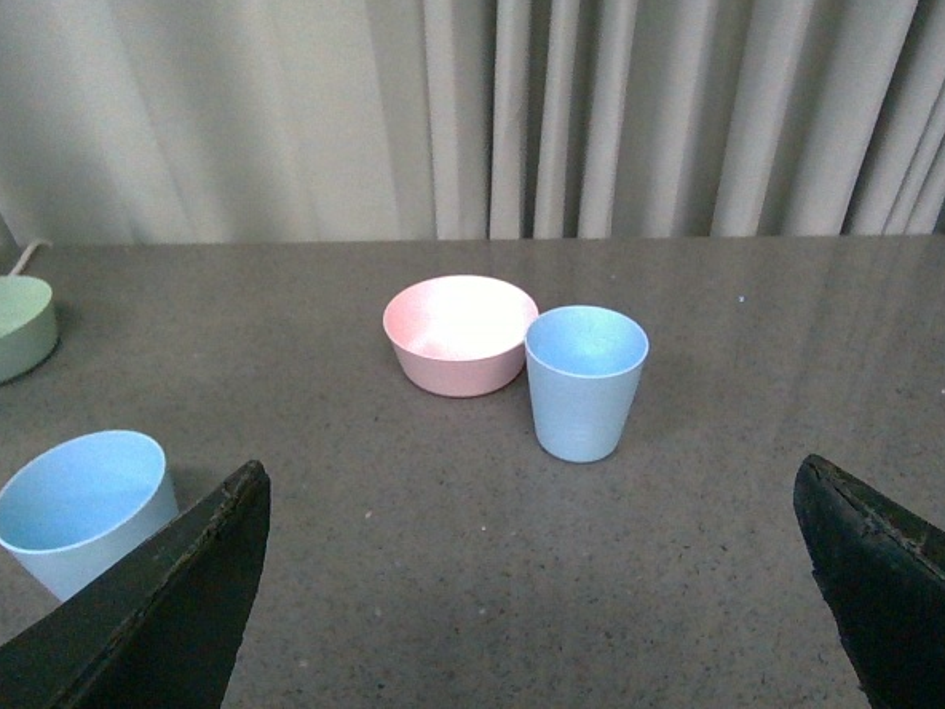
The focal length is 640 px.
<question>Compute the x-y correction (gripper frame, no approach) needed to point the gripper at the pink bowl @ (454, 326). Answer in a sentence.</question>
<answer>To center the pink bowl @ (454, 326) on the tool axis, the gripper moves 1.2 in left and 7.9 in down.</answer>
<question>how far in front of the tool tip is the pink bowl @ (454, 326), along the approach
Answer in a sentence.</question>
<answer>Projected onto the approach axis, the distance from the fingertips to the pink bowl @ (454, 326) comes to 15.8 in.</answer>
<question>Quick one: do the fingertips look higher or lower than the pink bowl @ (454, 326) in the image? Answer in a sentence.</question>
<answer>The fingertips are lower in the image.</answer>
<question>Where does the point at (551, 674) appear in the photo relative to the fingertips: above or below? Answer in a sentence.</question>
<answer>The point at (551, 674) appears below the fingertips in the photo.</answer>
